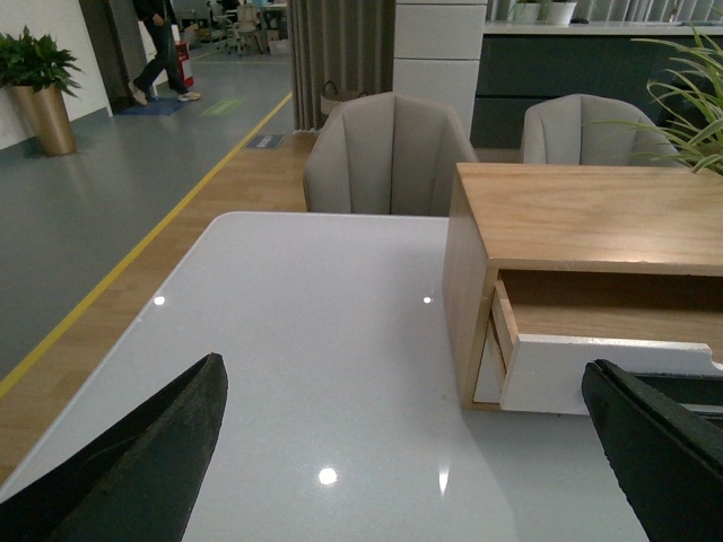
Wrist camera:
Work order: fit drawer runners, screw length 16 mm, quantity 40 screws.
hmm, the drawer at <551, 374>... left of my hand or right?
right
Moving forward 0.09 m along where it's aimed, does the hand stay short of the drawer at <551, 374>? Reply YES or NO.
YES
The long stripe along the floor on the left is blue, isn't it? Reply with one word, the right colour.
Yellow
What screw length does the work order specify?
16 mm
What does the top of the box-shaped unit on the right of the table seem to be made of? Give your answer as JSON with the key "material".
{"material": "wood"}
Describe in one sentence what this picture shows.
Two dark gripper fingers reach over a glossy white table holding a small wooden unit with its drawer open, with grey chairs, potted plants and a person walking in an office behind.
